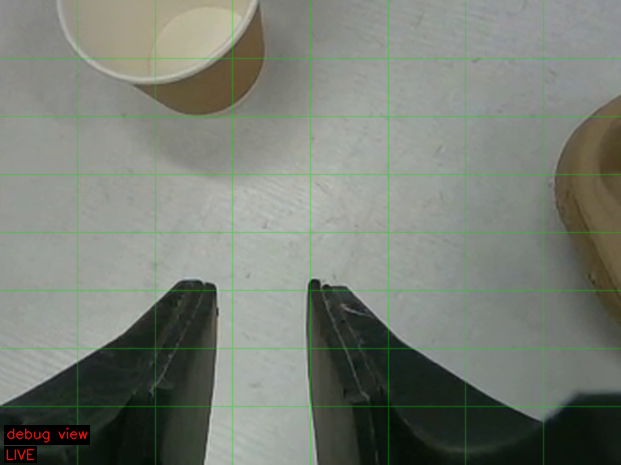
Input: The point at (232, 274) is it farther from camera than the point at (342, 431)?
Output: yes
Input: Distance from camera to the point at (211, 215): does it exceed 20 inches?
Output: no
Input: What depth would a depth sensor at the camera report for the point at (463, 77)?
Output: 14.0 inches
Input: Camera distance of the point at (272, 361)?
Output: 13.6 inches
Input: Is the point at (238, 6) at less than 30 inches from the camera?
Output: yes
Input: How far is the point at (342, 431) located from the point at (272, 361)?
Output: 9.6 inches
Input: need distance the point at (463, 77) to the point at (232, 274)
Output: 6.0 inches
